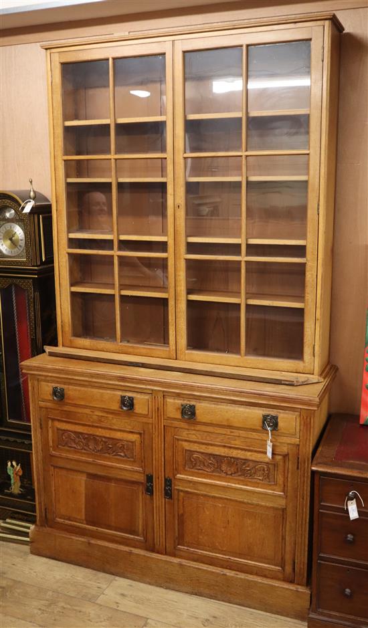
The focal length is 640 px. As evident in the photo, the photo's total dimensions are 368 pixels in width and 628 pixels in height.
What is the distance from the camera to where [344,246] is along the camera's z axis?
2.60 meters

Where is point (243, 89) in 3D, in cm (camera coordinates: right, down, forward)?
(22, -83, 237)

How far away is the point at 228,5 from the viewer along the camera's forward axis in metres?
2.64

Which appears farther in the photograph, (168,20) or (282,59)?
(168,20)

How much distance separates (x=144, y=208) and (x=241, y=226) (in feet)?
1.43

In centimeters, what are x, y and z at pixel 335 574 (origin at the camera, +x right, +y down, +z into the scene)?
(55, 94, 233)

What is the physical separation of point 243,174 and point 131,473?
1.30m

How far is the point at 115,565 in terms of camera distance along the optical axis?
2760 mm

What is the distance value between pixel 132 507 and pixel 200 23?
2.06 metres

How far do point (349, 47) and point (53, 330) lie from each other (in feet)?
5.75

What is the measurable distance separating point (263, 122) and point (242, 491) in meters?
1.40

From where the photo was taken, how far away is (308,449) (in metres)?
2.35

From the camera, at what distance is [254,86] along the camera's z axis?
236cm

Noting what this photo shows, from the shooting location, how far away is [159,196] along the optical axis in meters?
2.61

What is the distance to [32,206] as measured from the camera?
9.25ft

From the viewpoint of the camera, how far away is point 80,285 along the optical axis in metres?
2.81

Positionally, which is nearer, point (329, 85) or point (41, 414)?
point (329, 85)

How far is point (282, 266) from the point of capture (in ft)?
8.05

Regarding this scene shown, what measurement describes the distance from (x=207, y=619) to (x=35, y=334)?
4.61ft

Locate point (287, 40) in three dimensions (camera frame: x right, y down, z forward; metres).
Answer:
(0.37, -0.97, 2.27)

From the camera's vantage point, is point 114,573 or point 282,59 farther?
point 114,573
